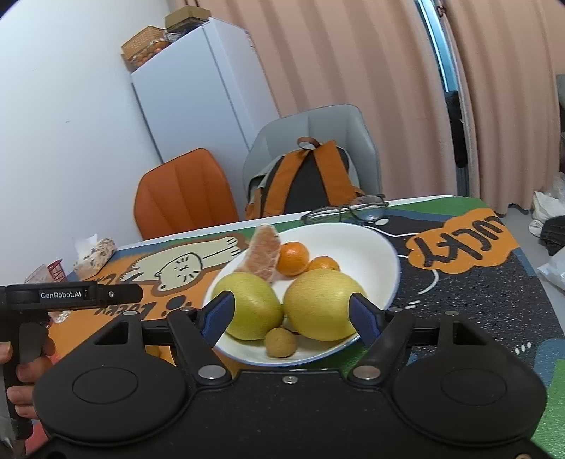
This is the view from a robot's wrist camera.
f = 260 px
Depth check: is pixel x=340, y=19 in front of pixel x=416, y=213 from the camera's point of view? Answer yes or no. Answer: No.
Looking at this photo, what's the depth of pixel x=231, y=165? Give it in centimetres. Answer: In this image, the depth of pixel x=231, y=165 is roughly 112.3 centimeters.
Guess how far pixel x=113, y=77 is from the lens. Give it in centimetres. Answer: Pixel x=113, y=77 lies at roughly 90.2 centimeters from the camera.
